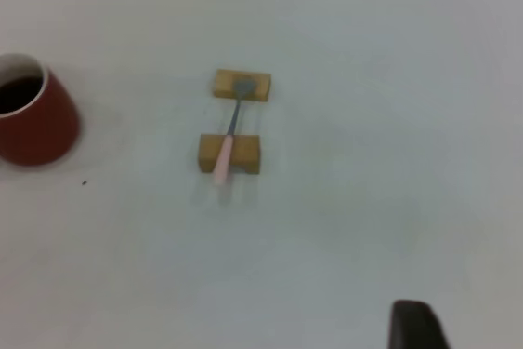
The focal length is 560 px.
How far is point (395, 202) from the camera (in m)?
0.568
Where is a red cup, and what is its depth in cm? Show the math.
Pixel: (32, 135)
Endpoints: (28, 56), (28, 165)
Size in the image = 165 - 56 = 109 px
Real size ≈ 10.7 cm
Depth = focal length · real size / size in the image = 560 · 10.7 / 109 = 55.0 cm
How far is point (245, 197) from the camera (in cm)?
57.1
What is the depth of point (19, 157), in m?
0.567
